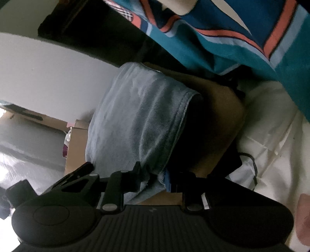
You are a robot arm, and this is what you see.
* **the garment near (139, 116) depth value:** 6.6 inches.
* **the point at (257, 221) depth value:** 1.5 inches.
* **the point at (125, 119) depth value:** 7.9 inches.
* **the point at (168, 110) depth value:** 5.4 inches.
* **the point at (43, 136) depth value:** 25.9 inches.
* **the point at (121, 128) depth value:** 7.8 inches.
